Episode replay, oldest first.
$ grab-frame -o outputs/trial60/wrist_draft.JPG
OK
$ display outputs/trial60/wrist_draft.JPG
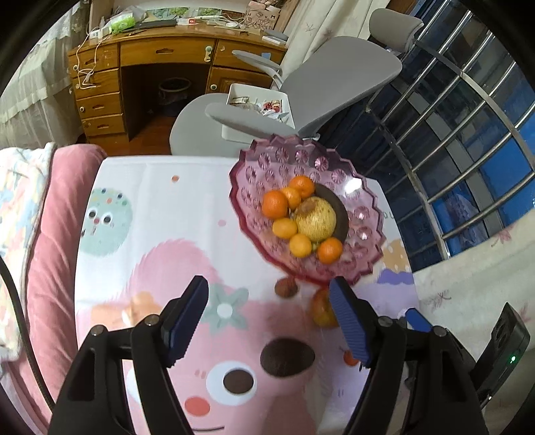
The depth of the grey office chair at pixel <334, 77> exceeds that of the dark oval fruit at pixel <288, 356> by 27.3 centimeters.
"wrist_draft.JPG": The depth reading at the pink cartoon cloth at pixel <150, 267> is 24.4 centimeters.
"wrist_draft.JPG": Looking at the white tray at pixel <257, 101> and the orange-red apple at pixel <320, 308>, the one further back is the white tray.
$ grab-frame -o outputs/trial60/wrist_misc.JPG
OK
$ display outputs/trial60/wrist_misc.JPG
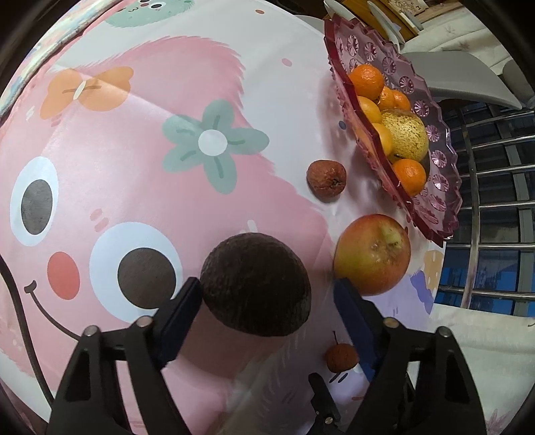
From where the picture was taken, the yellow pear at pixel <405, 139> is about 14.5 centimeters away.
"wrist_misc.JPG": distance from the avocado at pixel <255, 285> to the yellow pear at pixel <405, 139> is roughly 17.9 centimeters
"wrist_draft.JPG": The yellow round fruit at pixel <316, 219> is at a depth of 28.6 centimeters.
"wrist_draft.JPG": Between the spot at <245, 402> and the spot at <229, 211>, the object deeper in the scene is the spot at <229, 211>.
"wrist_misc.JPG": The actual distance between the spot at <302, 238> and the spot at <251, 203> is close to 4.9 centimeters.
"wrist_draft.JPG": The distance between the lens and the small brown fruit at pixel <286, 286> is 26.7 centimeters.
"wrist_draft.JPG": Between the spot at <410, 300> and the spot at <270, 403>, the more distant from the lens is the spot at <410, 300>.
